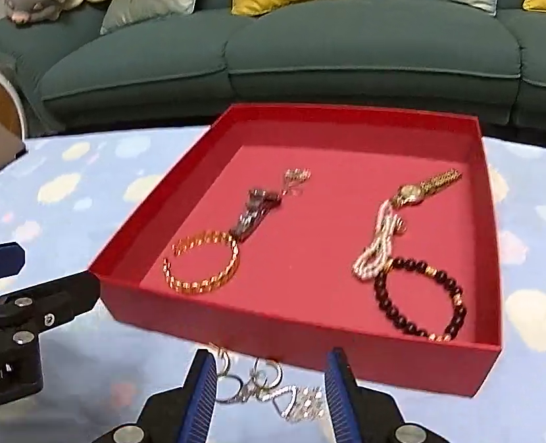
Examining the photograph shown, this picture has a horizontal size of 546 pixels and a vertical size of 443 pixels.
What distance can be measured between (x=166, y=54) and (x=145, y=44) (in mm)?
117

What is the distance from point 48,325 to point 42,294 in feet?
0.043

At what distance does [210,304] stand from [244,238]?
0.358ft

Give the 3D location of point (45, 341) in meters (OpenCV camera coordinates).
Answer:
(-0.169, 0.086, 0.257)

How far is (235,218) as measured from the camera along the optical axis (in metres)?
0.332

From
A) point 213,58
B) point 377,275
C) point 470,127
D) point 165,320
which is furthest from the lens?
point 213,58

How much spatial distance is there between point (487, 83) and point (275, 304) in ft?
2.566

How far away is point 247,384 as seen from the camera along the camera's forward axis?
0.214 meters

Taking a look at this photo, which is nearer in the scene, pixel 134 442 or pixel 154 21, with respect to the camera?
pixel 134 442

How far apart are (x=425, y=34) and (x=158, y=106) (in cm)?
72.6

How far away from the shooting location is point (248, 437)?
18.9 cm

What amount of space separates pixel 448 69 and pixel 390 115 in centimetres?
56.1

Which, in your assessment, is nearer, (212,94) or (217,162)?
(217,162)

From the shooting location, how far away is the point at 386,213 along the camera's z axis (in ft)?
0.952

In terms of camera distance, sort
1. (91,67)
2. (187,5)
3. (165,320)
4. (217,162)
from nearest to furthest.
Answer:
(165,320) → (217,162) → (91,67) → (187,5)

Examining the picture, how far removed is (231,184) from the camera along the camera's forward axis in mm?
371

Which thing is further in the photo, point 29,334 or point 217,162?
point 217,162

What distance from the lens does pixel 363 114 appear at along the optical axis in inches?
13.94

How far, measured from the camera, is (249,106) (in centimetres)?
39.0

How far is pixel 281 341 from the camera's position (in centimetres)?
20.4

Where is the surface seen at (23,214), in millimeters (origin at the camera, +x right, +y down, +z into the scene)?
(-290, -13, 409)

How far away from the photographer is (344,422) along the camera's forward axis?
8.5 centimetres

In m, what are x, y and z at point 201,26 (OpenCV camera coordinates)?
(-0.201, -0.563, 1.059)
